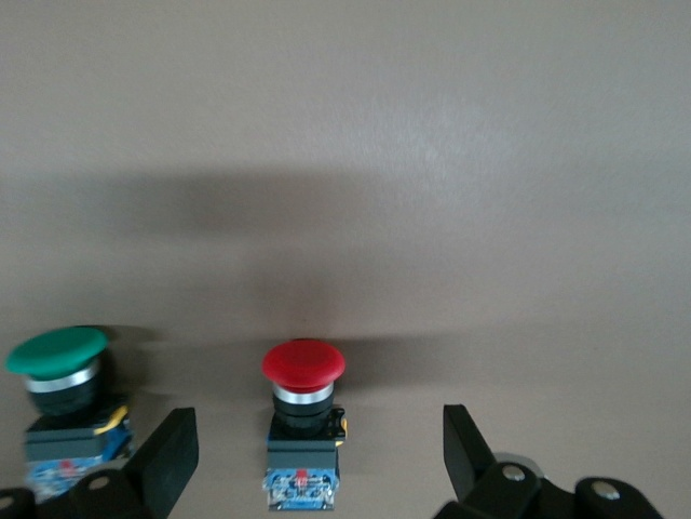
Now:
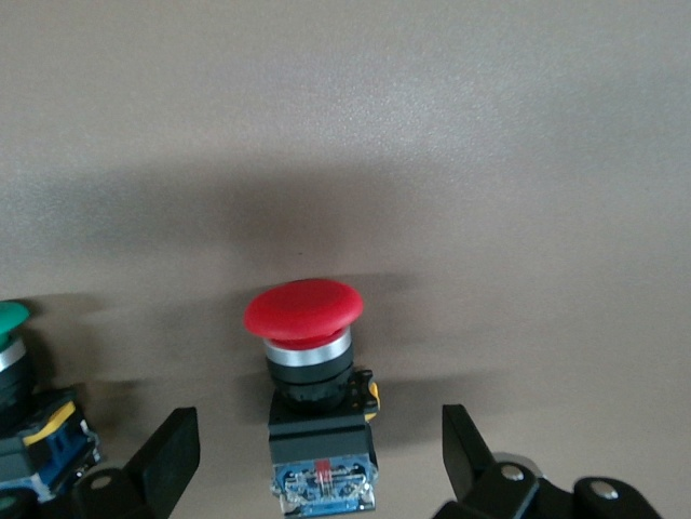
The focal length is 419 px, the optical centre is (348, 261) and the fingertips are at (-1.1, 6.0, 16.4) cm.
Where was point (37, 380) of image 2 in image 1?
[103, 386]
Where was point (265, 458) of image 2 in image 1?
[262, 464]
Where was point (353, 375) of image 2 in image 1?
[331, 412]
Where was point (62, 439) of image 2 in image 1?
[115, 432]
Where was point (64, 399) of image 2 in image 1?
[120, 403]
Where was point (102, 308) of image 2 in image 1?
[155, 340]
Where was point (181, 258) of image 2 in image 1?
[219, 313]
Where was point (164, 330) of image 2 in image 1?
[199, 361]
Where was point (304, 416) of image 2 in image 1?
[293, 438]
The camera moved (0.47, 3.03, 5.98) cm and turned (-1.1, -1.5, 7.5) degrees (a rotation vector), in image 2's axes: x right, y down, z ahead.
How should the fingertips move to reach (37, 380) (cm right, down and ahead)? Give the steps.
Same point in image 1: (103, 386)
Lens distortion: small
Without the rotation = (103, 386) rotated by (1.1, 1.5, -7.5) degrees = (136, 405)
Parallax in x = 136 − 37 = 99 px
Pixels from centre = 136 − 348 = -212 px
Depth = (focal length × move right − pixels from centre × move ahead) / parallax = (419 × 0.47 − (-212) × 5.98) / 99 = (196.93 − (-1267.76)) / 99 = 1464.69 / 99 = 14.8 cm
Right of the camera = (x − centre x) × depth / focal length = (37 − 348) × 14.8 / 419 = -11.0 cm
Down from the camera = (y − centre y) × depth / focal length = (380 − 261) × 14.8 / 419 = 4.2 cm
Offset = (right, down, depth) − fingertips = (-11.0, 4.2, 14.8) − (-1.1, 6.0, 16.4) = (-9.9, -1.8, -1.6) cm
Is that point where the fingertips would close? no
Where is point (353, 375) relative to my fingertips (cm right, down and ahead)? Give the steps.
Same point in image 1: (331, 412)
Lens distortion: small
Without the rotation = (331, 412) rotated by (1.1, 1.5, -7.5) degrees = (361, 403)
Parallax in y = 403 − 375 = 28 px
Pixels from centre = 403 − 261 = 142 px
Depth = (focal length × move down − pixels from centre × move ahead) / parallax = (419 × 3.03 − 142 × 5.98) / 28 = (1269.57 − 849.16) / 28 = 420.41 / 28 = 15.0 cm
Right of the camera = (x − centre x) × depth / focal length = (353 − 348) × 15.0 / 419 = 0.2 cm
Down from the camera = (y − centre y) × depth / focal length = (375 − 261) × 15.0 / 419 = 4.1 cm
Offset = (right, down, depth) − fingertips = (0.2, 4.1, 15.0) − (-1.1, 6.0, 16.4) = (1.3, -1.9, -1.4) cm
Is that point where the fingertips would close? no
